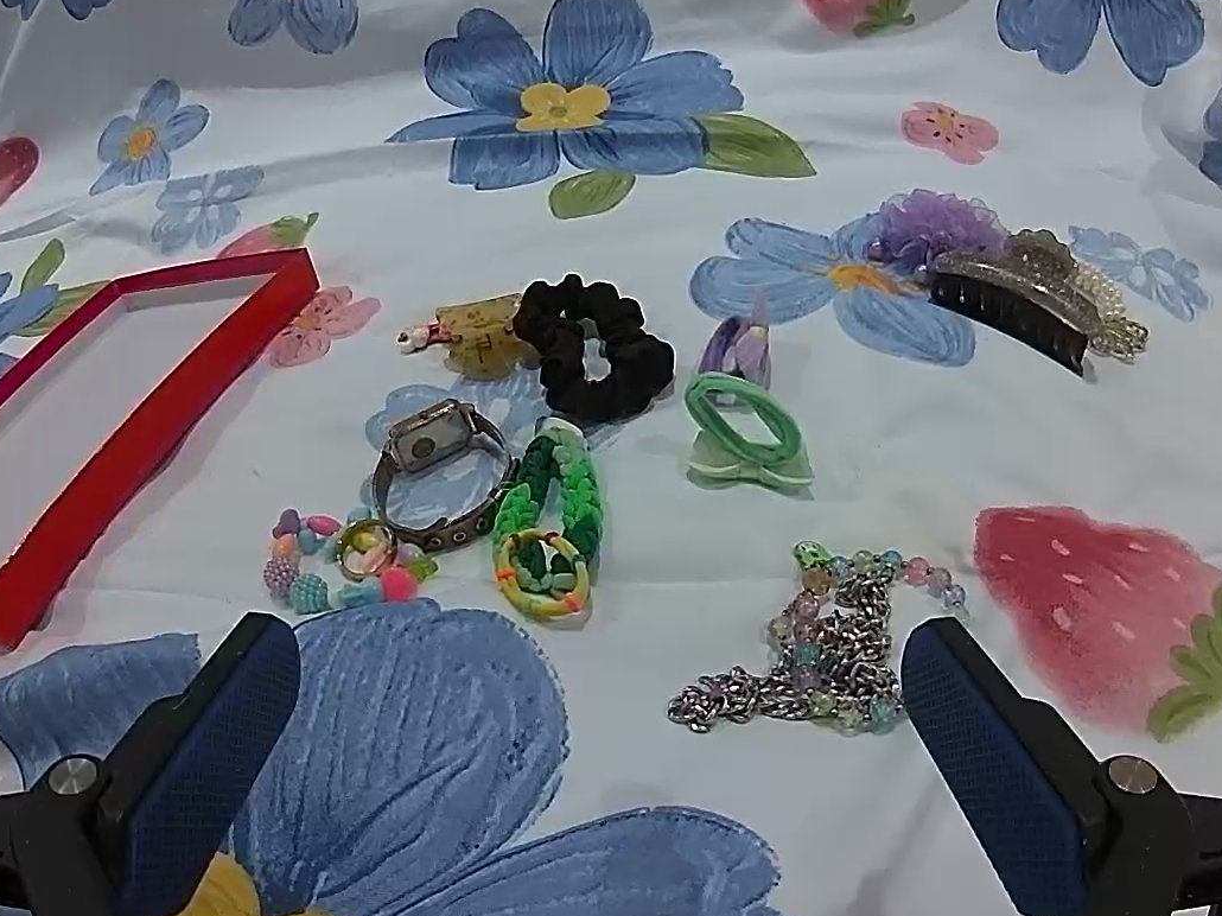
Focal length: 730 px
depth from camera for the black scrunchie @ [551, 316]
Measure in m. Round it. 0.33 meters.
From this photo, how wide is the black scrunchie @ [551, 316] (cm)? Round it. 5 centimeters.
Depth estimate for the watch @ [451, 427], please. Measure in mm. 296 millimeters.
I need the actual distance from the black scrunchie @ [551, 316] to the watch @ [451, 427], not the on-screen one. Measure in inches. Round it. 3 inches.
